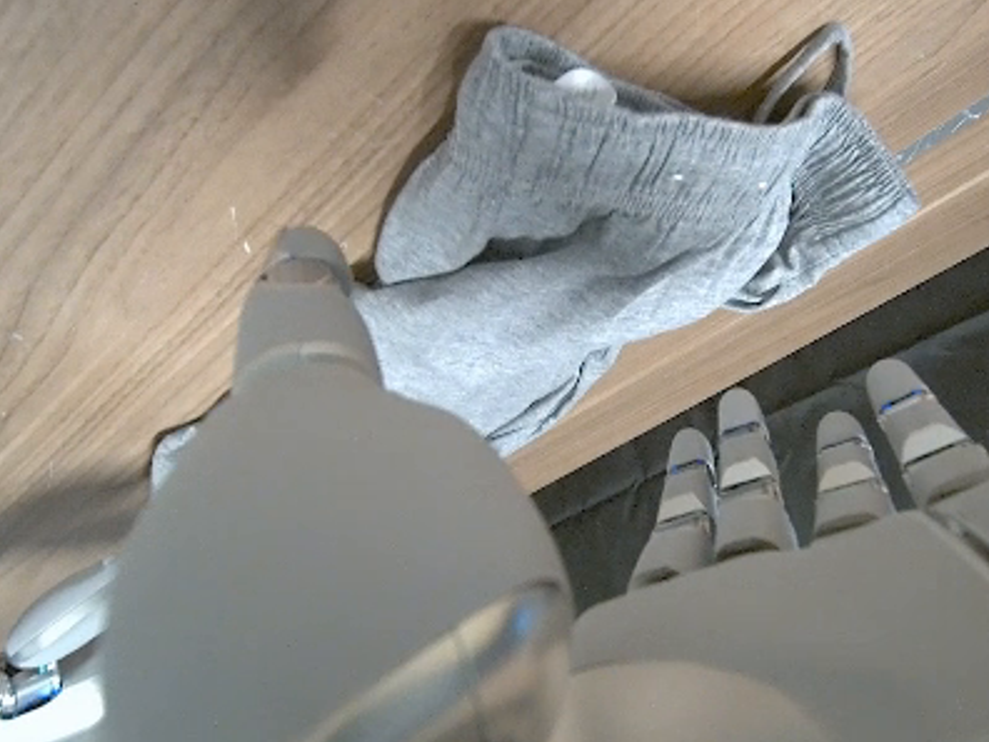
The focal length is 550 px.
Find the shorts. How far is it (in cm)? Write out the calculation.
Position in the image: (615, 213)
Edges: (517, 29), (680, 325)
Size in pixels = sqrt((680 - 517)^2 + (325 - 29)^2) = 338 px
True size: about 13.2 cm
Distance from the camera = focal length * true size / size in pixels = 550 * 13.2 / 338 = 21.5 cm
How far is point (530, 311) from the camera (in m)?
0.249
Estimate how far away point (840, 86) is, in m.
0.245
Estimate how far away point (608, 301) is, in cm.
24.7
